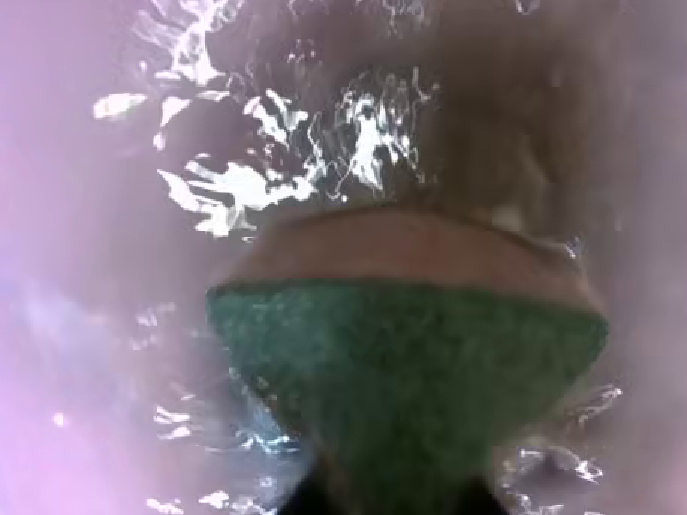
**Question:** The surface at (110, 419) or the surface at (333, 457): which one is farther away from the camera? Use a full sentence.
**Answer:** Between the surface at (110, 419) and the surface at (333, 457), the greater distance from the camera belongs to the surface at (110, 419).

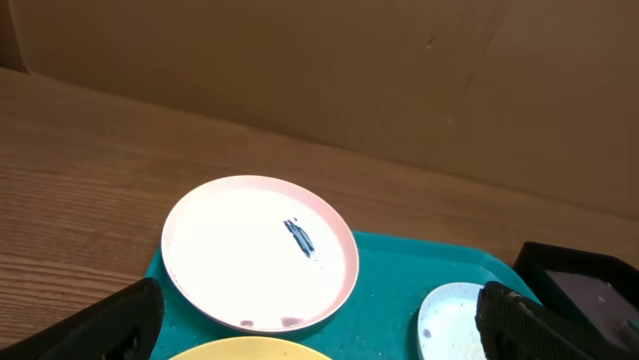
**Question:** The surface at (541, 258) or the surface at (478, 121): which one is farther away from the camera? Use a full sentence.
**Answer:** Between the surface at (541, 258) and the surface at (478, 121), the greater distance from the camera belongs to the surface at (478, 121).

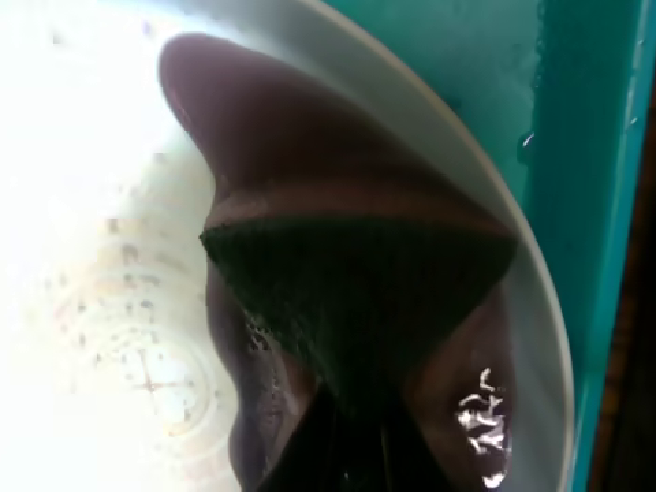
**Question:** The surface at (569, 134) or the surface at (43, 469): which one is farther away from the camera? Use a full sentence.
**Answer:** Between the surface at (569, 134) and the surface at (43, 469), the greater distance from the camera belongs to the surface at (43, 469).

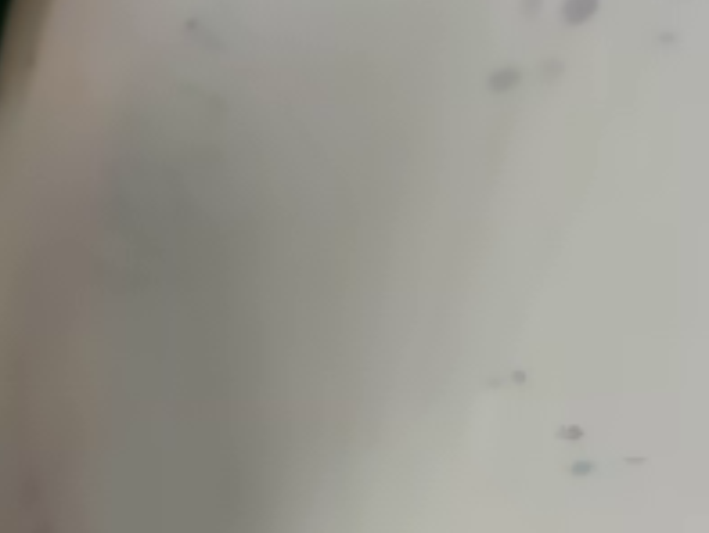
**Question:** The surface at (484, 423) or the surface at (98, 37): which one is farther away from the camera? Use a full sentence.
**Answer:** Between the surface at (484, 423) and the surface at (98, 37), the greater distance from the camera belongs to the surface at (484, 423).

